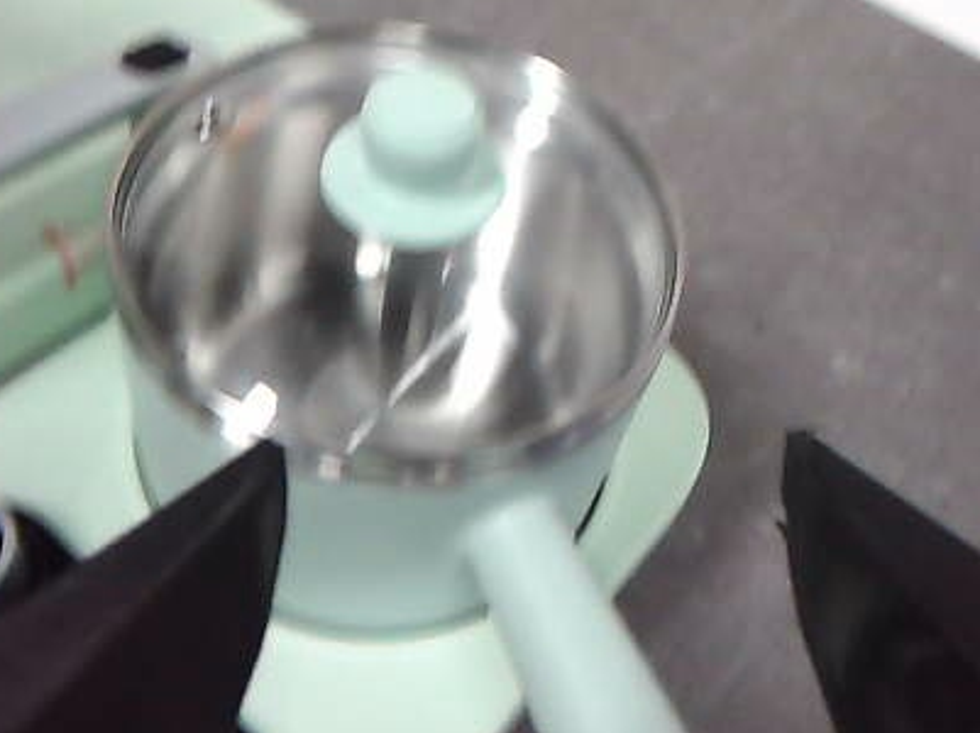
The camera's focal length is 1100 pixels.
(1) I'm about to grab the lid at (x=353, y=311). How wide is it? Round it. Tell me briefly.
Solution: The width of the lid at (x=353, y=311) is 6 inches.
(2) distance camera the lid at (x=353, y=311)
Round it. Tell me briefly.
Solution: Seen from the camera, the lid at (x=353, y=311) lies at a depth of 14 inches.
